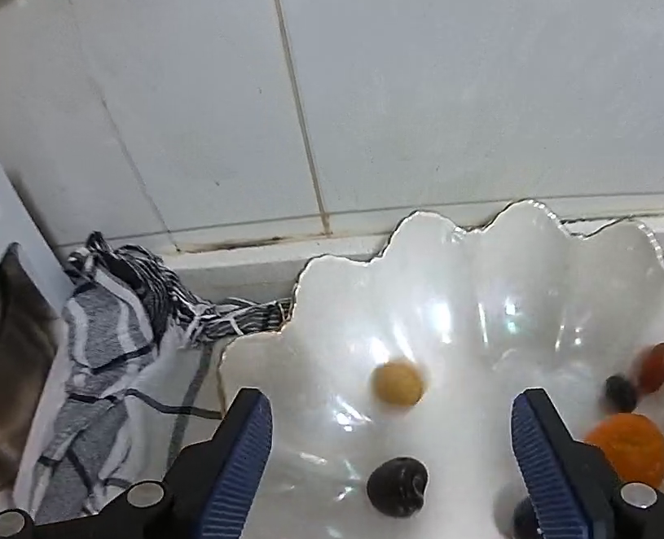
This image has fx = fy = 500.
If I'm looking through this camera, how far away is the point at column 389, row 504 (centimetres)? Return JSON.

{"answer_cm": 20.6}

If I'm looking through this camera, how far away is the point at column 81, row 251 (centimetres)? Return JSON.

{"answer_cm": 29.7}

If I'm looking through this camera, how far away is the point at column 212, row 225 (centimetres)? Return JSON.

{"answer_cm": 30.9}

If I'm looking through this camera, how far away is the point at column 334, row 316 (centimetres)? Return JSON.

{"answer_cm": 24.9}

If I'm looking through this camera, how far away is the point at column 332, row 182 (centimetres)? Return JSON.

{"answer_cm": 28.1}

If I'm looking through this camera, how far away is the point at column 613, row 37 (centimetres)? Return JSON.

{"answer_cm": 20.0}

